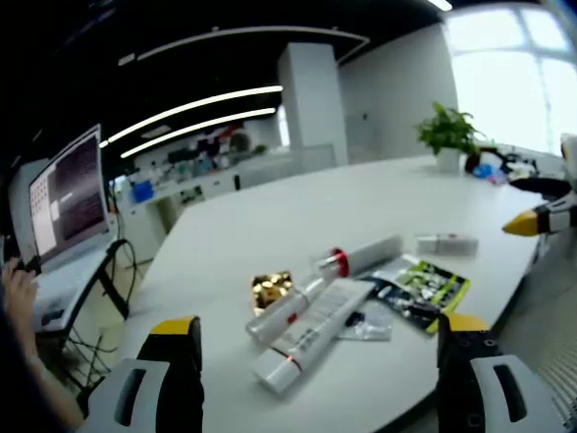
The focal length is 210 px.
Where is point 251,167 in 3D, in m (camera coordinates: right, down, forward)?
(-0.251, -0.329, 1.365)

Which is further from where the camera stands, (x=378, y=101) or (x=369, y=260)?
(x=378, y=101)

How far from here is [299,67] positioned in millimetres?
2279

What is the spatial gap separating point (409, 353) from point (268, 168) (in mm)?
1348

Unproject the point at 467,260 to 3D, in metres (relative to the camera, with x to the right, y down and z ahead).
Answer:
(0.294, 0.070, 0.245)

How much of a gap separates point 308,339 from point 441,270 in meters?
0.220

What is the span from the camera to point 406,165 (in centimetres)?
110.7

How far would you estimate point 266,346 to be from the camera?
8.05 inches

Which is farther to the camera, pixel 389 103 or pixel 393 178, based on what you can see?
pixel 389 103

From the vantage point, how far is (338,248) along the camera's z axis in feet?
1.007

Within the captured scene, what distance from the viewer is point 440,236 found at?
287 mm

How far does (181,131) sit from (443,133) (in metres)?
5.438

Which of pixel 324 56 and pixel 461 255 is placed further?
pixel 324 56

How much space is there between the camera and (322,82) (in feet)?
7.973

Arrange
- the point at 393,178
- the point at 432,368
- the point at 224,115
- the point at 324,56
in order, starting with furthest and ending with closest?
the point at 224,115 → the point at 324,56 → the point at 393,178 → the point at 432,368

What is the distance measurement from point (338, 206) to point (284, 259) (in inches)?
11.17

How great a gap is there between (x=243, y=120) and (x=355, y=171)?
4965 mm

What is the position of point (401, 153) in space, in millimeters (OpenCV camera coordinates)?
(1541, -901, 2494)

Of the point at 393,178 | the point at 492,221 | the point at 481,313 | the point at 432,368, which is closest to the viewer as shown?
the point at 432,368

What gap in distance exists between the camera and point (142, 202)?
2.137 meters

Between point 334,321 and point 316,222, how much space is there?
33.4cm

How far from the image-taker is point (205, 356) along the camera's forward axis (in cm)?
20.1

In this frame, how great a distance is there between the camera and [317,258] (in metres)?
0.306
